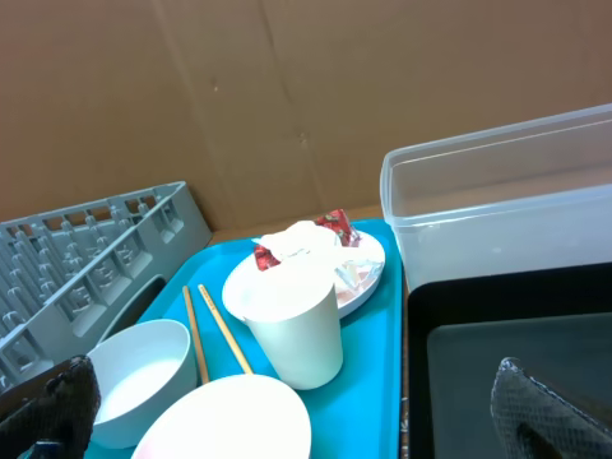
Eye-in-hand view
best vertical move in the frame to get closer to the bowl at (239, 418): down
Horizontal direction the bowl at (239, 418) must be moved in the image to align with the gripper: right.
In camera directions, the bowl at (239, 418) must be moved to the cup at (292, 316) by 0.04 metres right, 0.08 metres up and 0.01 metres back.
